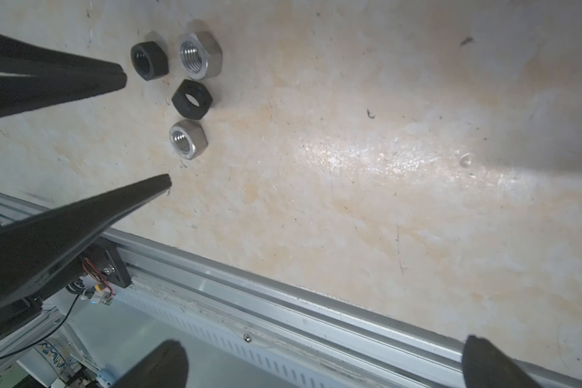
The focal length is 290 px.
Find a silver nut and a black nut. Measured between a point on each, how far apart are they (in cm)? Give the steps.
Silver nut: at (199, 51), depth ≈ 17.3 cm
Black nut: at (190, 89), depth ≈ 18.4 cm
Difference in the image plane ≈ 2.1 cm
Depth difference = 18.4 - 17.3 = 1.1 cm
Total distance = sqrt(difference in the image plane^2 + depth difference^2) = sqrt(2.1^2 + 1.1^2) = 2.4 cm
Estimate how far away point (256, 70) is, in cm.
17.0
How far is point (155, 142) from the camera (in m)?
0.245
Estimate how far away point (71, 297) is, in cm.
53.9
